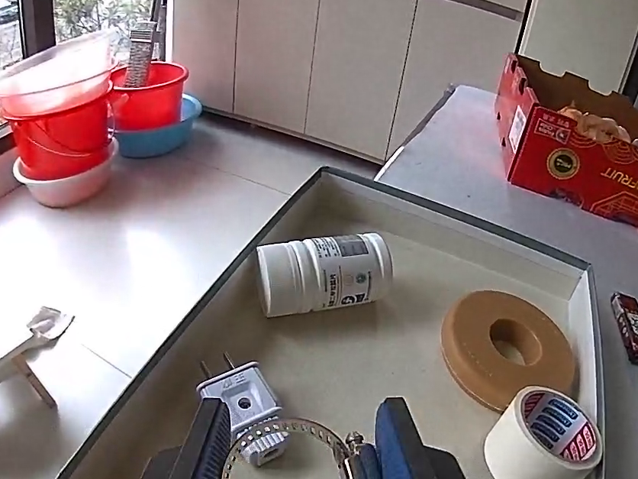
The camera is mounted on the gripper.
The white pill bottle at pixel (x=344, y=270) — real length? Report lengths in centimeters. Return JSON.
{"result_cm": 7.1}

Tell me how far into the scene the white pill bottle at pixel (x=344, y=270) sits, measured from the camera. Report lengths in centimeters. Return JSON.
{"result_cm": 24.3}

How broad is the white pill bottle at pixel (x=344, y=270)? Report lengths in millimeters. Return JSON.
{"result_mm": 37}

